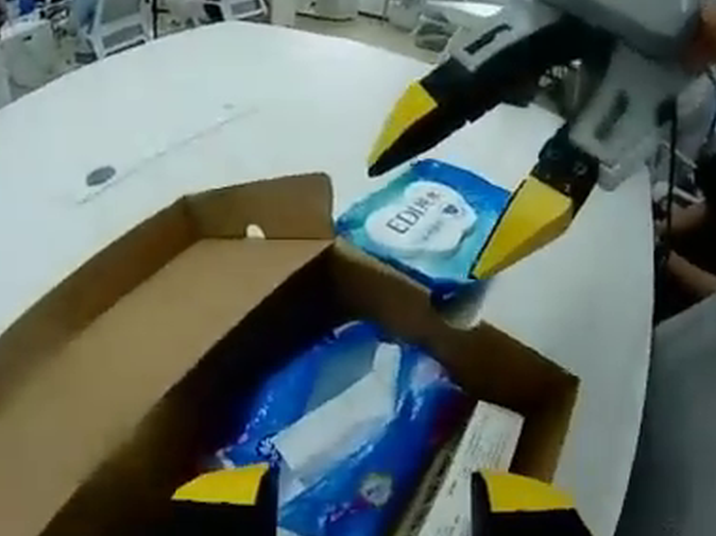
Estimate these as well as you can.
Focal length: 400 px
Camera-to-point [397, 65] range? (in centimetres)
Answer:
74.8
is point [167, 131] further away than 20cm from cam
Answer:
Yes.
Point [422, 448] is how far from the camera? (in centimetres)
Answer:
18.4
